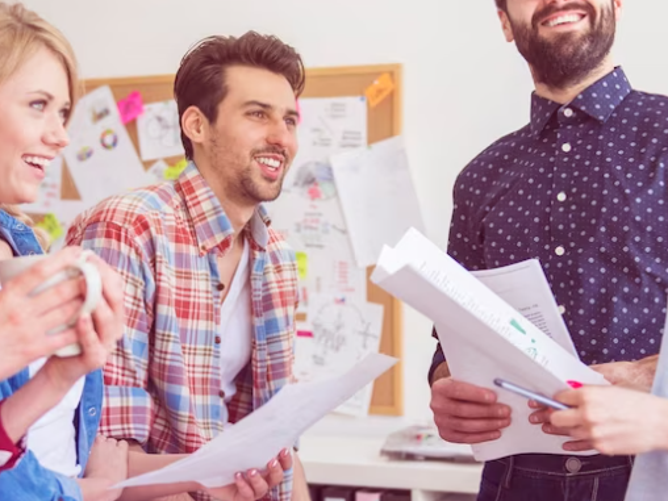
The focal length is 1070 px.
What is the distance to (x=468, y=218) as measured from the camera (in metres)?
1.84

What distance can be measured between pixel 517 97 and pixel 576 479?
1.54 metres

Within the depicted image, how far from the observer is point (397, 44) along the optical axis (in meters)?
3.01

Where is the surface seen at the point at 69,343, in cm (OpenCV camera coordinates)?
(-27, 10, 109)

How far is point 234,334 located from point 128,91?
1.36 metres

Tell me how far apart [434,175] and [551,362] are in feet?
5.91

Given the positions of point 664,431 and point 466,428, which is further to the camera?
point 466,428

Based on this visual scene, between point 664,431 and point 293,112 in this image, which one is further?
point 293,112

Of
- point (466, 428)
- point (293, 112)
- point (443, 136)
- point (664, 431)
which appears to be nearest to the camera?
point (664, 431)

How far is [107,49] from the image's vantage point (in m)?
3.25

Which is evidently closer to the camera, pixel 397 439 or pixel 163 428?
pixel 163 428

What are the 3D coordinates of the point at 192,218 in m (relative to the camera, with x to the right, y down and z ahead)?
(-0.27, -0.06, 2.03)

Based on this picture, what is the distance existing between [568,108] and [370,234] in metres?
1.34

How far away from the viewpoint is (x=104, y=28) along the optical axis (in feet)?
10.7

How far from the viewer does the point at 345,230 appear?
3032mm

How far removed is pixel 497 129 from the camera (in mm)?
2923

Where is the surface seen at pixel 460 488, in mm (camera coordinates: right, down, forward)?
(304, 570, 2536)

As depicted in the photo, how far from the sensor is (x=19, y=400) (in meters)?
1.13

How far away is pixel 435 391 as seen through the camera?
60.1 inches

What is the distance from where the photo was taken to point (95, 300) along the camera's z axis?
1072mm

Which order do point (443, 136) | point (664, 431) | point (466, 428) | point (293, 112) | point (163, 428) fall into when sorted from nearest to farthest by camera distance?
point (664, 431)
point (466, 428)
point (163, 428)
point (293, 112)
point (443, 136)

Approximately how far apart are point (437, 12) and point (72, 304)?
2.10 m

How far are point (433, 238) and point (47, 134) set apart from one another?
62.7 inches
